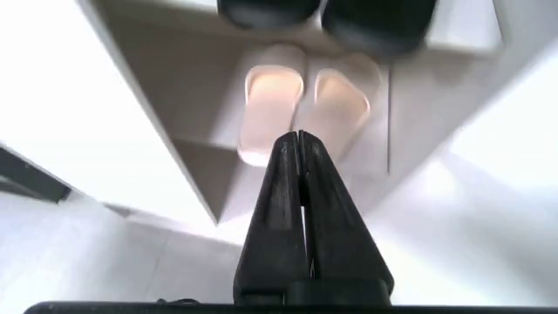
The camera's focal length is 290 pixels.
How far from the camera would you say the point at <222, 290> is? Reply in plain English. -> From where the picture was taken, the point at <222, 290> is about 68.3 cm away.
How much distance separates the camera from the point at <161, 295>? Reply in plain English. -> The point at <161, 295> lies at roughly 69.5 cm from the camera.
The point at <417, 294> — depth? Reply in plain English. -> From where the picture was taken, the point at <417, 294> is about 69.4 cm away.
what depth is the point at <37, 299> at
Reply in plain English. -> From the viewpoint of this photo, the point at <37, 299> is 70.1 cm away.
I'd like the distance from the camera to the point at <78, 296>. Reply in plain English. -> The distance between the lens and the point at <78, 296> is 69.7 cm.
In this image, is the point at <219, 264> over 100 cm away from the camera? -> no
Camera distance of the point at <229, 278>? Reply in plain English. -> The point at <229, 278> sits 69.4 cm from the camera.
